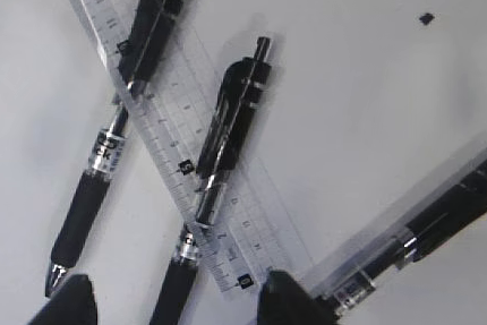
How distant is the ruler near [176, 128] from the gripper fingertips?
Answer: 101 millimeters
